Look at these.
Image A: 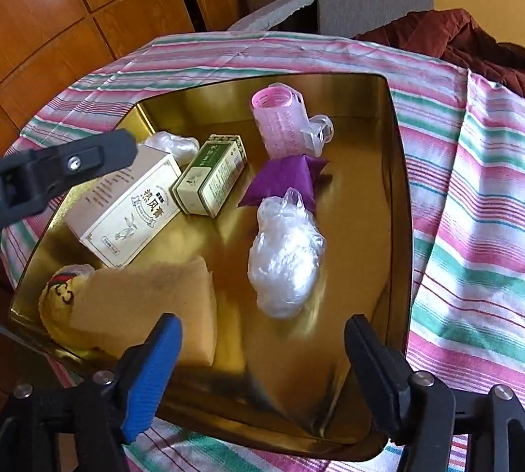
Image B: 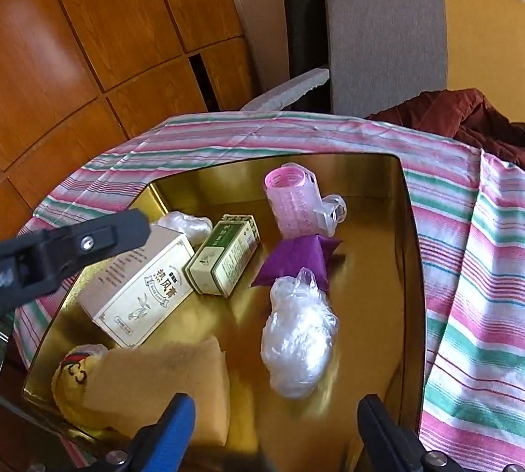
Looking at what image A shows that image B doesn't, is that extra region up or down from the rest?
down

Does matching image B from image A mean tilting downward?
no

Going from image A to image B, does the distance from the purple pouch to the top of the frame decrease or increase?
increase

